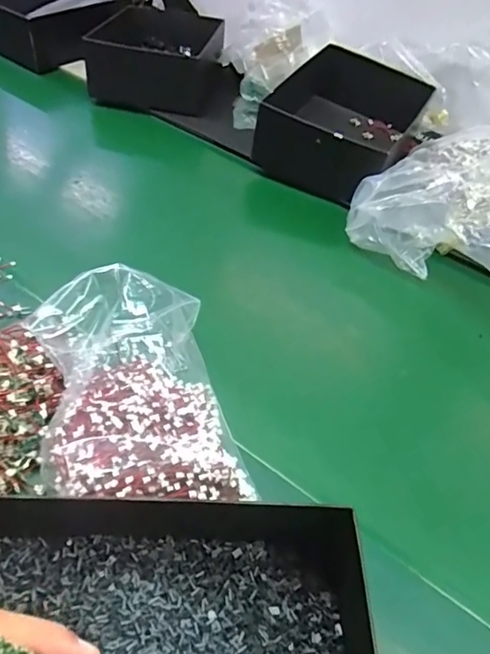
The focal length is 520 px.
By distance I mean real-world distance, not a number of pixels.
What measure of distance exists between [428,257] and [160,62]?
0.54 meters

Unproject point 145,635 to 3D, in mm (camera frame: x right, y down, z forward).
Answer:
(-55, 171, 288)

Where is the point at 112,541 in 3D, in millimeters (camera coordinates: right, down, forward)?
(-85, 138, 333)

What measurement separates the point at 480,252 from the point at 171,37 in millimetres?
723

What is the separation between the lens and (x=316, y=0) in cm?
111.8

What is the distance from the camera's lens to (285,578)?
1.069ft

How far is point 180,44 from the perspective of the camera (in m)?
0.96

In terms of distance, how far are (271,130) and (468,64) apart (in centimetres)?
36.4

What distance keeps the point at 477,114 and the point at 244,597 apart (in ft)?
2.74

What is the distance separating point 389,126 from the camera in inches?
33.83

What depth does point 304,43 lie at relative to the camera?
2.859ft

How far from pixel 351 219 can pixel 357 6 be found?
0.71 metres

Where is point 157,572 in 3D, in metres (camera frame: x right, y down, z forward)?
(-0.054, 0.151, 0.319)

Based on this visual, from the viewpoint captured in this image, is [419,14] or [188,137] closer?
[188,137]

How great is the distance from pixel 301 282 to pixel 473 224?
24.0cm

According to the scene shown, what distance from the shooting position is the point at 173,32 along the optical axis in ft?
3.15

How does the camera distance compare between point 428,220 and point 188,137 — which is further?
point 188,137

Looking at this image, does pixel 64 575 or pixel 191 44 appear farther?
pixel 191 44

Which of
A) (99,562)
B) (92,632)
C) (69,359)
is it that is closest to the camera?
(92,632)

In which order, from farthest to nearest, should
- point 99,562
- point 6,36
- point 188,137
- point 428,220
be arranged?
point 6,36 → point 188,137 → point 428,220 → point 99,562

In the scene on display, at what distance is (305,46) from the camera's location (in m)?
0.88

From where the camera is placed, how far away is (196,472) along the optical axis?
1.208 feet

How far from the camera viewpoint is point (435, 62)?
82.9 centimetres
